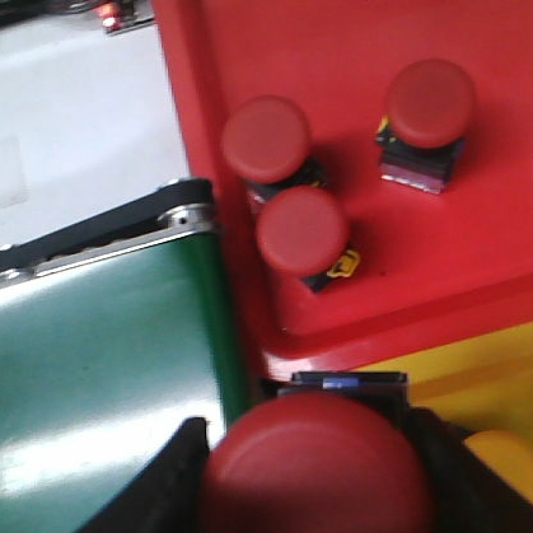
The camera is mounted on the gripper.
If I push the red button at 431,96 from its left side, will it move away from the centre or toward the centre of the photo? away from the centre
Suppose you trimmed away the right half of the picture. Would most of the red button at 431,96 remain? no
